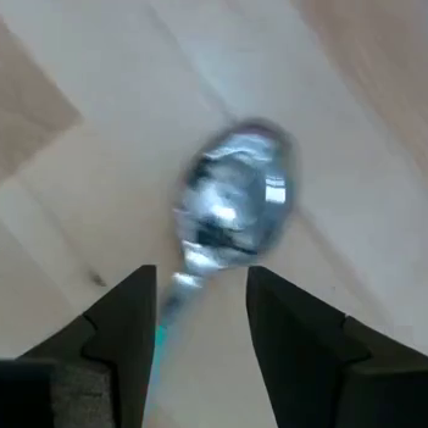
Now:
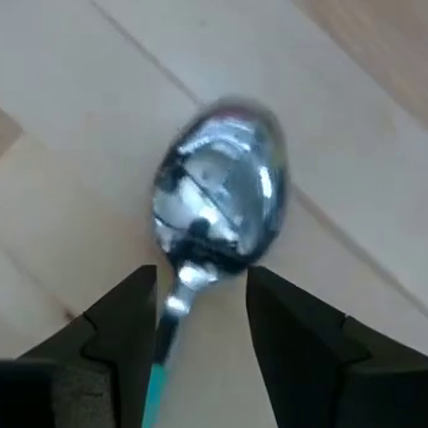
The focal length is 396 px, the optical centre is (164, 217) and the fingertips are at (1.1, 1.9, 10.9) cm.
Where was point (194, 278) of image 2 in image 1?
[203, 263]
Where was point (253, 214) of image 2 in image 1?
[261, 216]
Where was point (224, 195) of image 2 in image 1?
[239, 197]
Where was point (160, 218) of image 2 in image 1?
[183, 209]
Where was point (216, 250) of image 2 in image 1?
[227, 243]
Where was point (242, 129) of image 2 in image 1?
[262, 146]
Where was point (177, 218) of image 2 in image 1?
[195, 212]
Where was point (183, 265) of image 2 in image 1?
[195, 250]
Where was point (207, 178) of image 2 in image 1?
[228, 181]
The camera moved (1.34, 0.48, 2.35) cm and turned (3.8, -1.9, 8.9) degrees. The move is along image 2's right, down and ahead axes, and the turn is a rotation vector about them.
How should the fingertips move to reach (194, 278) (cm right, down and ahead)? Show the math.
Match in image 1: (203, 263)
Lens distortion: small
With the camera's turn undone = (203, 263) rotated by (-3.8, 1.9, -8.9) degrees = (225, 282)
Parallax in x = 225 - 194 = 31 px
Pixels from centre = 225 - 164 = 61 px
Depth = (focal length * move right - pixels from centre * move ahead) / parallax = (396 * 1.34 - 61 * 2.35) / 31 = (530.64 - 143.35) / 31 = 387.29 / 31 = 12.5 cm
Right of the camera = (x - centre x) * depth / focal length = (194 - 164) * 12.5 / 396 = 0.9 cm
Down from the camera = (y - centre y) * depth / focal length = (278 - 217) * 12.5 / 396 = 1.9 cm
From the fingertips = (right, down, depth) - fingertips = (0.9, 1.9, 12.5) - (1.1, 1.9, 10.9) = (-0.2, 0.0, 1.6) cm
Between the fingers? maybe
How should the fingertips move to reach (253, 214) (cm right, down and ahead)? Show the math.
Match in image 1: (261, 216)
Lens distortion: small
With the camera's turn undone = (261, 216) rotated by (-3.8, 1.9, -8.9) degrees = (276, 226)
Parallax in x = 276 - 253 = 23 px
Pixels from centre = 276 - 164 = 112 px
Depth = (focal length * move right - pixels from centre * move ahead) / parallax = (396 * 1.34 - 112 * 2.35) / 23 = (530.64 - 263.2) / 23 = 267.44 / 23 = 11.6 cm
Right of the camera = (x - centre x) * depth / focal length = (253 - 164) * 11.6 / 396 = 2.6 cm
Down from the camera = (y - centre y) * depth / focal length = (214 - 217) * 11.6 / 396 = -0.1 cm
From the fingertips = (right, down, depth) - fingertips = (2.6, -0.1, 11.6) - (1.1, 1.9, 10.9) = (1.5, -2.0, 0.7) cm
Between the fingers? maybe
